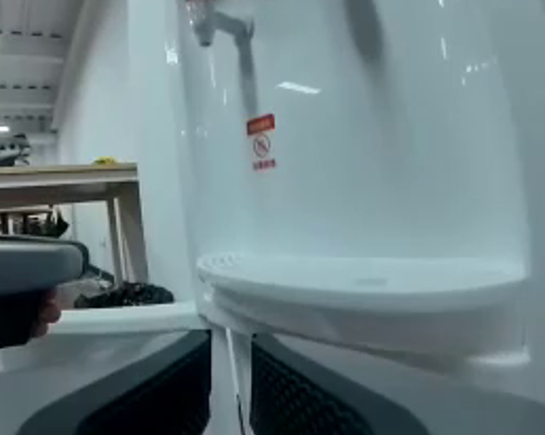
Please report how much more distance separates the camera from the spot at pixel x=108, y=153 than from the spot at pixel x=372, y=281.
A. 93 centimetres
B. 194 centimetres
B. 194 centimetres
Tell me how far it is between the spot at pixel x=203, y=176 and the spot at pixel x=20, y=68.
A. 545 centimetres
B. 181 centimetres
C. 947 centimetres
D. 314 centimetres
A. 545 centimetres
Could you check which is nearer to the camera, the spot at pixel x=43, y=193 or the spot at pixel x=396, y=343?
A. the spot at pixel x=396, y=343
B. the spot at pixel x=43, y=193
A. the spot at pixel x=396, y=343
